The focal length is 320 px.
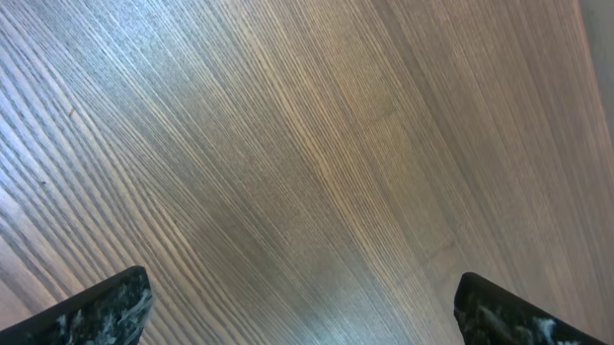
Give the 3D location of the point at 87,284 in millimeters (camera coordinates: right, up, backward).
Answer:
(-165, -84, -238)

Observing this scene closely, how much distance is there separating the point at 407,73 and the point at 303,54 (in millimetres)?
107

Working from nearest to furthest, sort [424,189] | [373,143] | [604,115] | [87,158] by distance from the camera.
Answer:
1. [87,158]
2. [373,143]
3. [424,189]
4. [604,115]

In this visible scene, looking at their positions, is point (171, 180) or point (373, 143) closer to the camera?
point (171, 180)

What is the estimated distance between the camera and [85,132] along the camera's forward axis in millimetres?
226

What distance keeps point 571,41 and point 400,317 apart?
1.264 feet

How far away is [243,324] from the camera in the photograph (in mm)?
284

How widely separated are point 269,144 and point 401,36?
0.163m

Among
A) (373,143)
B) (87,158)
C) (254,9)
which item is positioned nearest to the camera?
(87,158)

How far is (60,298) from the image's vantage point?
23.3 cm

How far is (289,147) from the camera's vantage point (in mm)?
278

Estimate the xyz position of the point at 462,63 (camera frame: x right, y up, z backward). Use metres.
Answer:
(0.162, 0.114, -0.331)

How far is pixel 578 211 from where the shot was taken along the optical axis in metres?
0.427

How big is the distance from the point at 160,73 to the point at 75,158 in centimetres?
8.5

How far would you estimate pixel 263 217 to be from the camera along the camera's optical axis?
27.8 centimetres

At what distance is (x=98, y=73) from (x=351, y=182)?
0.220m

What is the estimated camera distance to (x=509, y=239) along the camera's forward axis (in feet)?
1.271

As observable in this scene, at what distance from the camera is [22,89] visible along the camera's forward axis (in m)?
0.211

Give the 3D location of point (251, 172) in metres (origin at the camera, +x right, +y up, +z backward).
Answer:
(-0.047, 0.000, -0.269)

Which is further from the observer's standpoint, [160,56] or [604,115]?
[604,115]

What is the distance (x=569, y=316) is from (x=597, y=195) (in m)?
0.176

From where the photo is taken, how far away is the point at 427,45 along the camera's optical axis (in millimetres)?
314
